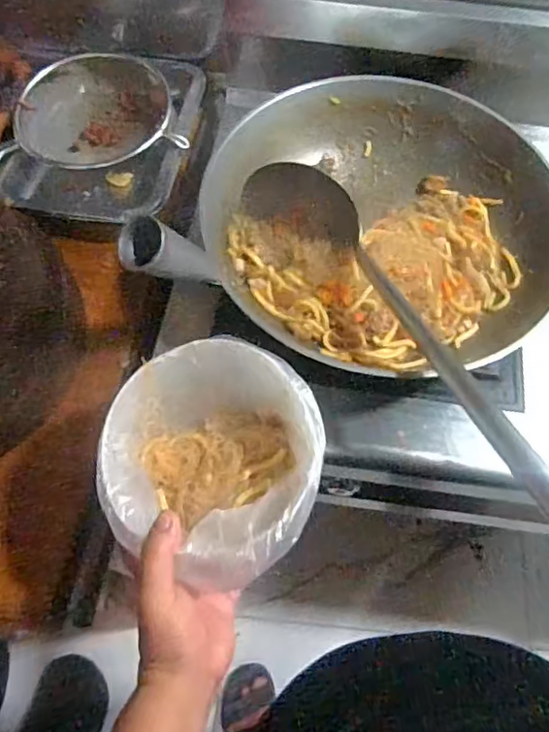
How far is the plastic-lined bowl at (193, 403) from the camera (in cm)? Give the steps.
Opposite edges: (217, 336), (217, 591)
True span ≈ 18.8 cm
Span in pixels = 591 - 336 = 255 px
Focal length ≈ 570 px
Distance from the camera = focal length * true span / span in pixels = 570 * 18.8 / 255 = 42.0 cm
